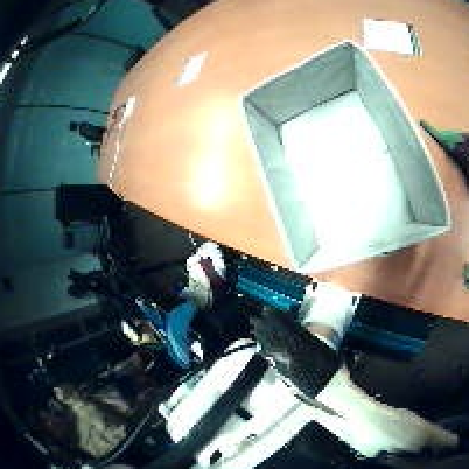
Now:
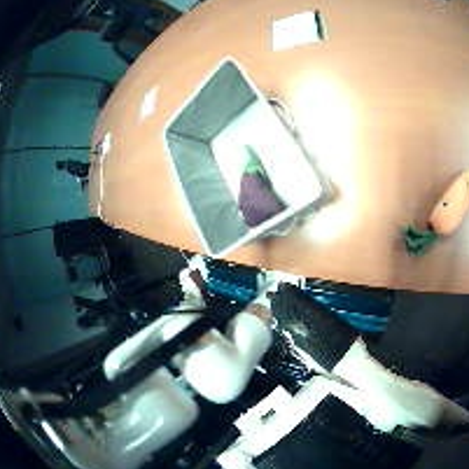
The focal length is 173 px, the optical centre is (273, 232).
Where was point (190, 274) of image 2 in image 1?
[199, 261]
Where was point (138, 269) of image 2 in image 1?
[141, 246]
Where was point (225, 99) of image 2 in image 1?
[323, 81]
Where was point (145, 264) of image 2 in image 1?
[149, 243]
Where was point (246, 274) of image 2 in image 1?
[292, 281]
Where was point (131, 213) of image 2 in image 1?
[152, 188]
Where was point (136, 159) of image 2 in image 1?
[166, 129]
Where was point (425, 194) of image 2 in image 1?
out of view
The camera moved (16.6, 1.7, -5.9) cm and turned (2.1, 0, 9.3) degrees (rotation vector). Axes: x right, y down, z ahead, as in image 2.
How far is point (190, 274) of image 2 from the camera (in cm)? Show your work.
Match in image 1: (199, 261)
Lens distortion: too large to triangulate
Depth by eye ≈ 130.9 cm
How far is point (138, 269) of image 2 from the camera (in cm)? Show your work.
Match in image 1: (141, 246)
Lens distortion: too large to triangulate
Depth by eye ≈ 295.6 cm
